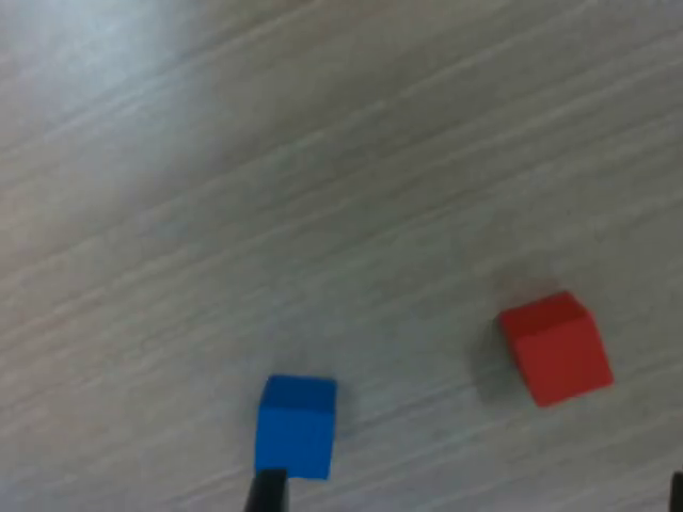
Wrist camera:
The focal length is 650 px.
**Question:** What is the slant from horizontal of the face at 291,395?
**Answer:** 89 degrees

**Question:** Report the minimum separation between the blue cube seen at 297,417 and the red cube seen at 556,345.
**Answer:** 0.061 m

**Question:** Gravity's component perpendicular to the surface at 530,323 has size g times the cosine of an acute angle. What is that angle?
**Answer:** 90 degrees

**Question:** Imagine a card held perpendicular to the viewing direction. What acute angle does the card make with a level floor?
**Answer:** 15 degrees

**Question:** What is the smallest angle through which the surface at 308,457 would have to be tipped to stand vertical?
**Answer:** 85 degrees

